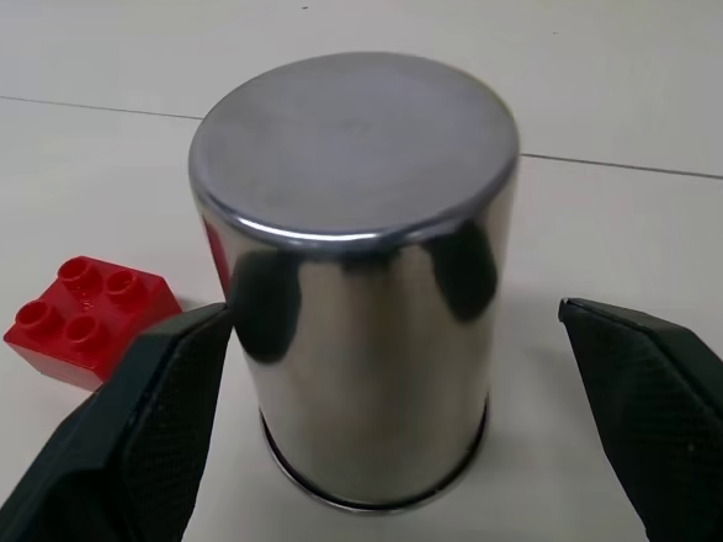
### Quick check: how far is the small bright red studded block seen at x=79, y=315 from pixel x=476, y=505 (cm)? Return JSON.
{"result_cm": 10.9}

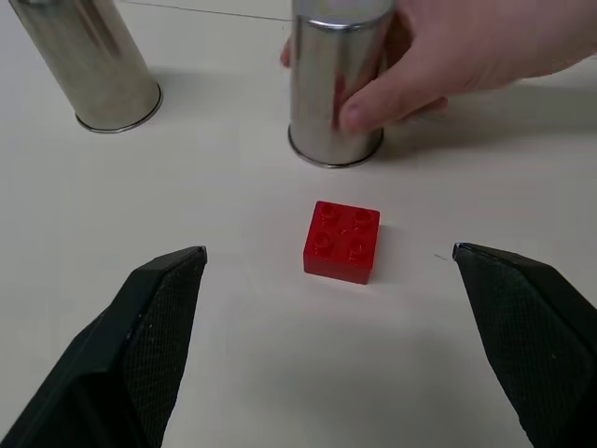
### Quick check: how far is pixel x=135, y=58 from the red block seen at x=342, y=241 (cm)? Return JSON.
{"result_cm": 17.4}

